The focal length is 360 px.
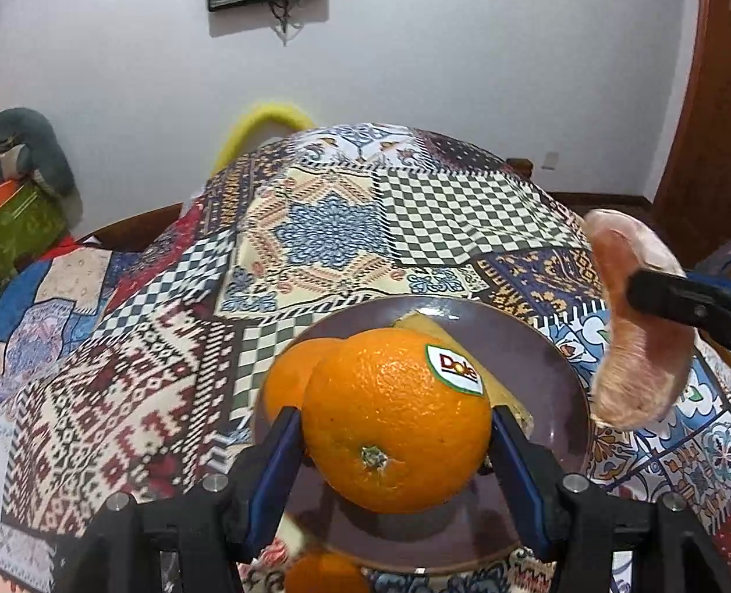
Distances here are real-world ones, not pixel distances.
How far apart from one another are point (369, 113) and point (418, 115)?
0.194m

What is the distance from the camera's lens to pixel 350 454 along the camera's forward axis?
9.1 cm

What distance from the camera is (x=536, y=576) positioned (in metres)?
0.117

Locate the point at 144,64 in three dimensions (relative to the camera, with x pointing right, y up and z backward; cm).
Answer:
(-81.6, 84.5, -90.1)

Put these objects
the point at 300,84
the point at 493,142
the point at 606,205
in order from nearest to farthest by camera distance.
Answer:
1. the point at 300,84
2. the point at 493,142
3. the point at 606,205

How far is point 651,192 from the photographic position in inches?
64.02

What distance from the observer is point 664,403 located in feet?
0.364

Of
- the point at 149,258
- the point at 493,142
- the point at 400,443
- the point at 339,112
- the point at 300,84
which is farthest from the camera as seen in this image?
the point at 493,142

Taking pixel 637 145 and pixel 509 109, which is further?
pixel 637 145

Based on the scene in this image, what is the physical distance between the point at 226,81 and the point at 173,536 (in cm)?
137.1

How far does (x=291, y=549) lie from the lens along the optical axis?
139 mm

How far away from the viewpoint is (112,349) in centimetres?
28.1

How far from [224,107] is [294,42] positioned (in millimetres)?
340

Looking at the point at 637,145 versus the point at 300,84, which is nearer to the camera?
the point at 300,84

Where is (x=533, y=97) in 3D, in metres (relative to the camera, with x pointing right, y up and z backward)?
(0.705, 0.890, -1.264)

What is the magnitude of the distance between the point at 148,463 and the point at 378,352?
0.165 metres

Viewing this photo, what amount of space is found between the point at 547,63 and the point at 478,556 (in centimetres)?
168.4

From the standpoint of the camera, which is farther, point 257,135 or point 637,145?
point 637,145

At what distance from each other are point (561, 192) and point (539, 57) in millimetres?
754

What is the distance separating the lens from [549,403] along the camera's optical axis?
185 millimetres

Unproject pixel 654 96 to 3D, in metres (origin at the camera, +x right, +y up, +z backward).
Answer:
(1.525, 1.148, -1.238)

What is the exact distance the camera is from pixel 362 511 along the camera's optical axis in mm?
152

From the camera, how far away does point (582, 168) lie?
1.546 metres
